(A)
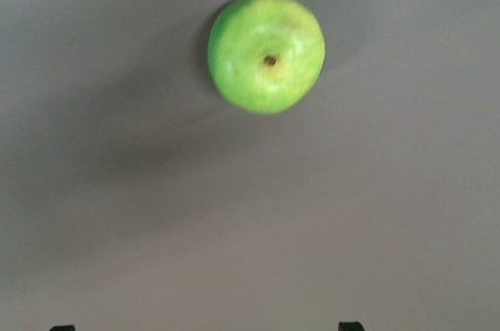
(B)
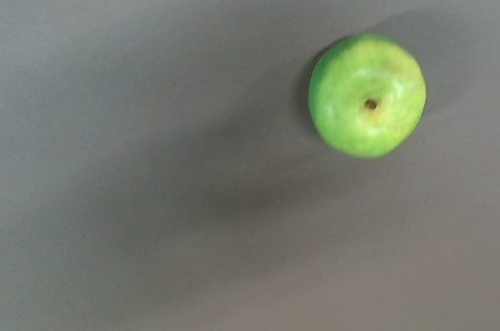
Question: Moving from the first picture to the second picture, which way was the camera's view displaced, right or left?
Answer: left

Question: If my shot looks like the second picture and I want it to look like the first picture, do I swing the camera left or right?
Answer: right

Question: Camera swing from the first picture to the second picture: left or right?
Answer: left

